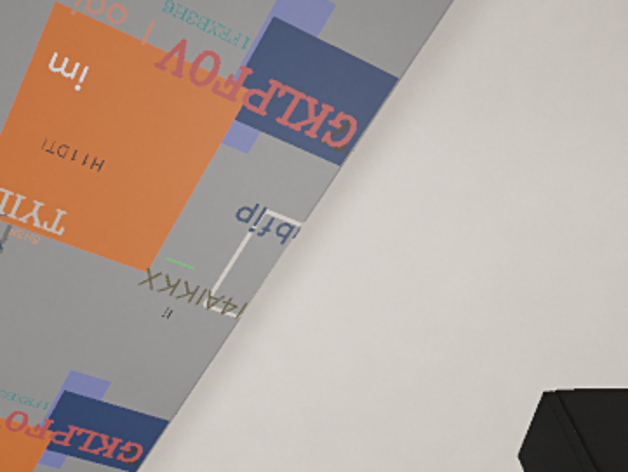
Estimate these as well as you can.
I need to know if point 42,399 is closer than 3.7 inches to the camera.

no

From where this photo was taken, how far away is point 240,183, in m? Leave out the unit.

0.175

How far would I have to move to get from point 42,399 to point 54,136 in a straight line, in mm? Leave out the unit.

73

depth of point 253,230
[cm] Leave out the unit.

18.2

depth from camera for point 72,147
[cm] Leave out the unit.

16.2

